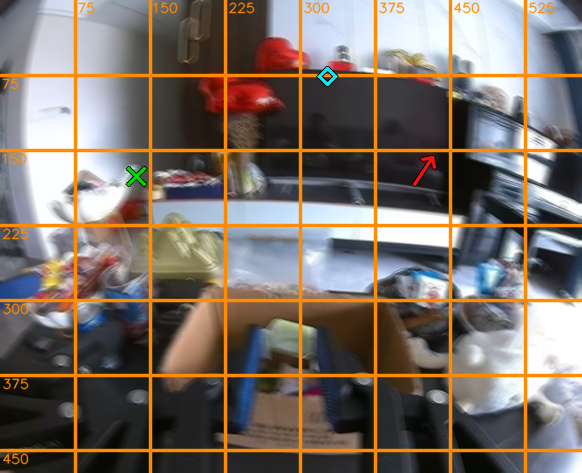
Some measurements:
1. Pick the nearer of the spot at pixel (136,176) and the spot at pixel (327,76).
The spot at pixel (327,76).
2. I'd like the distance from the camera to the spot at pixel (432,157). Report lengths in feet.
Roughly 5 feet.
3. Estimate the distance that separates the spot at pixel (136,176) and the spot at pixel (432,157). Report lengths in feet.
Roughly 10 feet.
